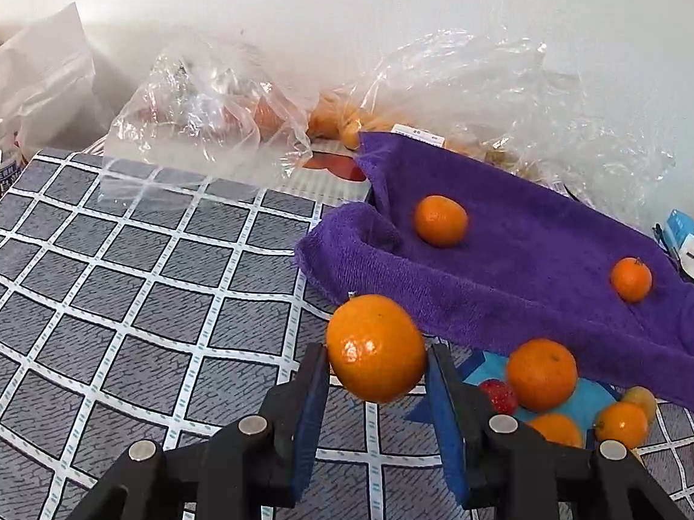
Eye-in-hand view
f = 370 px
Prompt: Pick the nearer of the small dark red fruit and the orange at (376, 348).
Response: The orange.

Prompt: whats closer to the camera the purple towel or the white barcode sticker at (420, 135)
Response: The purple towel.

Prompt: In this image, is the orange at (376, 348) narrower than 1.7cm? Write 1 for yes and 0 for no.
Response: 0

